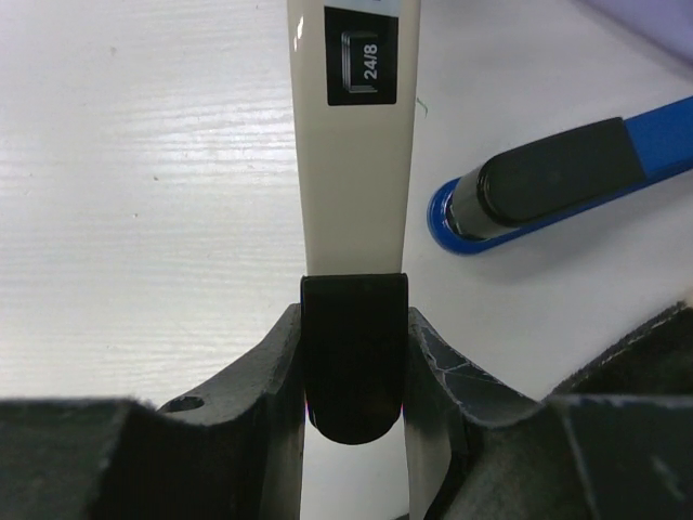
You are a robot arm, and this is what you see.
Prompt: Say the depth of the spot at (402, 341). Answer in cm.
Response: 11.8

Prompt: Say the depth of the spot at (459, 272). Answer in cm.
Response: 22.4

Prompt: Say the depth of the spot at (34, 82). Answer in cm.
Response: 24.4

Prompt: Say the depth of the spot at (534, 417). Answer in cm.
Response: 3.8

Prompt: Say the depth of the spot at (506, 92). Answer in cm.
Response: 22.6

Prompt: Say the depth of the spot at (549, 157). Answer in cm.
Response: 16.0

